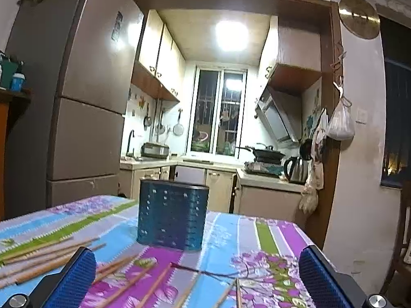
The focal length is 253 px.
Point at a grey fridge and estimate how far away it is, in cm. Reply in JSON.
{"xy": [82, 100], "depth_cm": 102.1}
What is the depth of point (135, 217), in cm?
72.5
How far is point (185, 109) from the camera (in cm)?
367.2
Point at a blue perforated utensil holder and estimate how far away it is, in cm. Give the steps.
Pixel: (172, 214)
Opposite edges: (138, 210), (205, 218)
Apparent span = sqrt((205 - 138)^2 + (218 - 210)^2) = 67 px
Physical span: about 14.3 cm
Distance from the camera = focal length * physical span / apparent span = 253 * 14.3 / 67 = 54.0 cm
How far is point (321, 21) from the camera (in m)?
1.500
